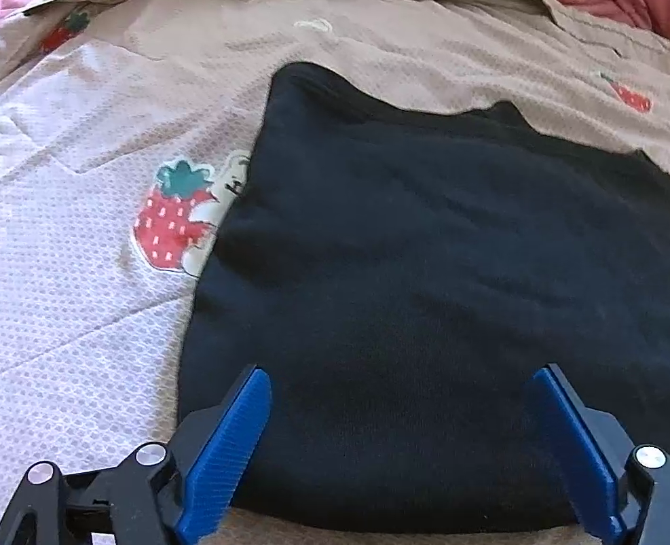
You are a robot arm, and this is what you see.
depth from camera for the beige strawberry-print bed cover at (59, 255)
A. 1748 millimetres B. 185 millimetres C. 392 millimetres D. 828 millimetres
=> B. 185 millimetres
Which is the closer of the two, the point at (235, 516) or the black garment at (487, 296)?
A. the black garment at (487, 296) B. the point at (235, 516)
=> B. the point at (235, 516)
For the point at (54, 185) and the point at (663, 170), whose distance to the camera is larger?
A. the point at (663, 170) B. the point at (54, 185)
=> A. the point at (663, 170)
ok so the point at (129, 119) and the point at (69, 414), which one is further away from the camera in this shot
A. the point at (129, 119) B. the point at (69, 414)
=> A. the point at (129, 119)
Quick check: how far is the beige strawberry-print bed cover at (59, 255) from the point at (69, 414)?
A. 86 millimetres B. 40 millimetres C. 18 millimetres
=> A. 86 millimetres
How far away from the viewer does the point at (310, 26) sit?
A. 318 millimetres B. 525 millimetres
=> A. 318 millimetres
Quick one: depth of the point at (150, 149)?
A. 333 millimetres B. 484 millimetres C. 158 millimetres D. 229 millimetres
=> D. 229 millimetres
